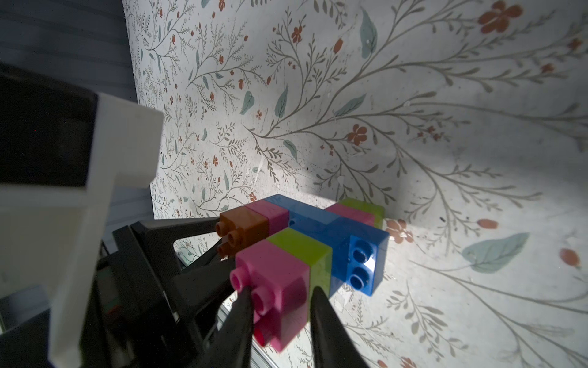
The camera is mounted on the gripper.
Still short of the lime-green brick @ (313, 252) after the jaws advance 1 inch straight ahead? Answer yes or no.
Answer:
no
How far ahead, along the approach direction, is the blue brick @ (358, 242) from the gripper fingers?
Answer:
1.1 inches
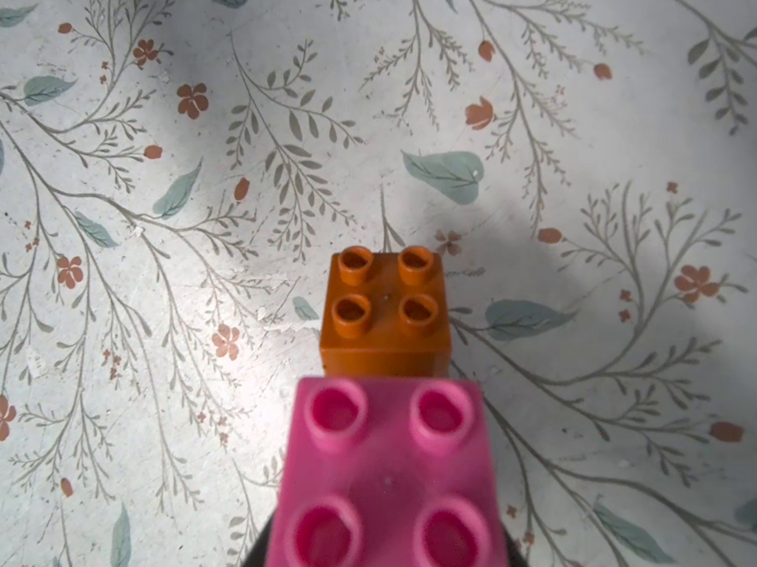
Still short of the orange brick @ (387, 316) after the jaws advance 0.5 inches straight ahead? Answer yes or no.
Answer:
yes
